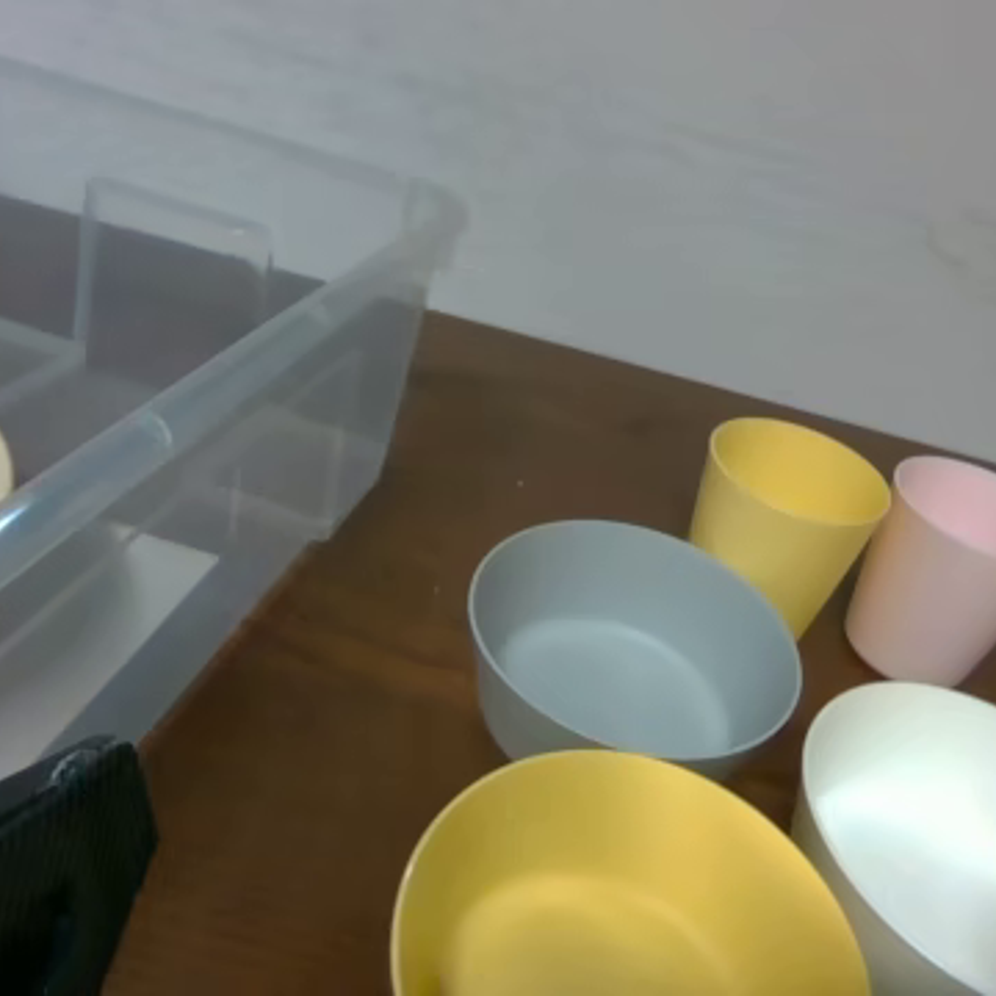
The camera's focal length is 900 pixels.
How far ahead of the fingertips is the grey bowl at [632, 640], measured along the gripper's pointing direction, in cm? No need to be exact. The approach depth from the fingertips to the grey bowl at [632, 640] is about 24 cm.
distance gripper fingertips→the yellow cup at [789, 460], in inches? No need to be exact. The yellow cup at [789, 460] is located 13 in from the end effector's fingertips.
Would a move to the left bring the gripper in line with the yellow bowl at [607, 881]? no
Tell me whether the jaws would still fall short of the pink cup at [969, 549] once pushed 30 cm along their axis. no
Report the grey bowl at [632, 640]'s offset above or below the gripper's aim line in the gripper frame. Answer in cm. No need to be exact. In the gripper's own frame, the vertical correction needed to align with the grey bowl at [632, 640] is 14 cm down.
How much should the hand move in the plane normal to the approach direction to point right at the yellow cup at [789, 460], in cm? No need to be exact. Aligning the claw with the yellow cup at [789, 460] in the end effector's frame takes 10 cm to the right and 8 cm down.
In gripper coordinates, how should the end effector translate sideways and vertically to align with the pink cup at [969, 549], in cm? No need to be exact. In the gripper's own frame, pointing the fingers straight at the pink cup at [969, 549] calls for a shift of 15 cm to the right and 9 cm down.
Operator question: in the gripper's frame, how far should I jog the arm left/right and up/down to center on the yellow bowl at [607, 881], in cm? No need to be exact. To center the yellow bowl at [607, 881] on the tool axis, the gripper moves 1 cm to the right and 15 cm down.
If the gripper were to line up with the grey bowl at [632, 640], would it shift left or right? The grey bowl at [632, 640] is positioned to the gripper's right.
